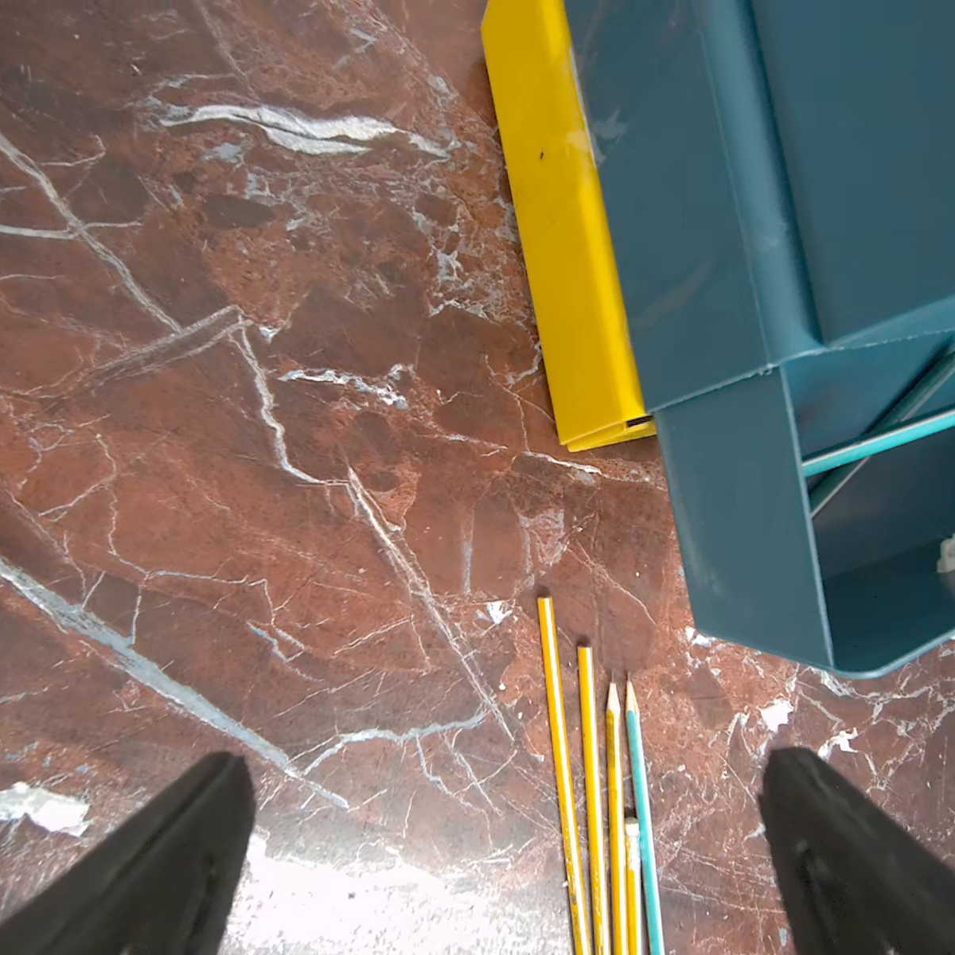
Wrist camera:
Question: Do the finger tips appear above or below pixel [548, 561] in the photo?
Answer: The finger tips appear below pixel [548, 561] in the photo.

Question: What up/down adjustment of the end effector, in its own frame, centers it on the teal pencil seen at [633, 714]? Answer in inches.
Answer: The gripper's vertical error to the teal pencil seen at [633, 714], expressed in its own frame, is 5.3 inches down.

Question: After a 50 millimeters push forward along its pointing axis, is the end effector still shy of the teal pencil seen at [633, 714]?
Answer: Yes

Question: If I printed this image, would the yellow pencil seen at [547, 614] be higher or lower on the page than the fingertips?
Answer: The yellow pencil seen at [547, 614] is higher in the image.

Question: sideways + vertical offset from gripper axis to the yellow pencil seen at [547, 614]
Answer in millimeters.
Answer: To center the yellow pencil seen at [547, 614] on the tool axis, the gripper moves 21 millimeters right and 86 millimeters down.

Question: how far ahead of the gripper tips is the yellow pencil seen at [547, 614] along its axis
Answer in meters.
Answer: The yellow pencil seen at [547, 614] lies ahead of the gripper tips, along the gripper axis, by 0.141 meters.

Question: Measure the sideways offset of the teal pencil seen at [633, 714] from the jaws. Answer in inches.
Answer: I need to move sideways to line up with the teal pencil seen at [633, 714], and the move is 2.5 inches right.

